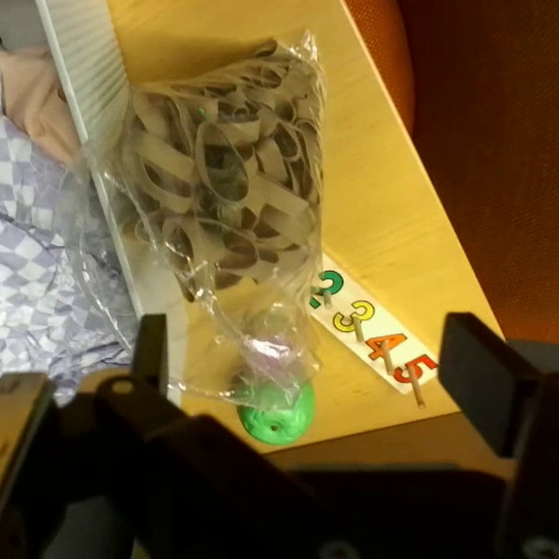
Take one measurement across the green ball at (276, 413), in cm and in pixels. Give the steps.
Real size ≈ 7.5 cm
Opposite edges: (237, 413), (314, 413)
Apparent size = 314 − 237 = 77 px
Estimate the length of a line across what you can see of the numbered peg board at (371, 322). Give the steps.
Real size ≈ 5.4 cm
Opposite edges: (349, 347), (385, 308)
Apparent size = √((385 − 349)² + (347 − 308)²) = 53 px
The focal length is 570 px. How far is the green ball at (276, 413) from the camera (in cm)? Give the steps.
Distance = focal length × real size / apparent size = 570 × 7.5 / 77 = 55.5 cm
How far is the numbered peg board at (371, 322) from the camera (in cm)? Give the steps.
Distance = focal length × real size / apparent size = 570 × 5.4 / 53 = 58.1 cm
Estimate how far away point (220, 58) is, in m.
0.446
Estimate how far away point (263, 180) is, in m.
0.337
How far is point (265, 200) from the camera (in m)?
0.338
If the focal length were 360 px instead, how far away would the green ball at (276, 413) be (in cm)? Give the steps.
Distance = focal length × real size / apparent size = 360 × 7.5 / 77 = 35.1 cm
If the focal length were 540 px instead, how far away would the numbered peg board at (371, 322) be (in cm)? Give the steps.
Distance = focal length × real size / apparent size = 540 × 5.4 / 53 = 55.0 cm
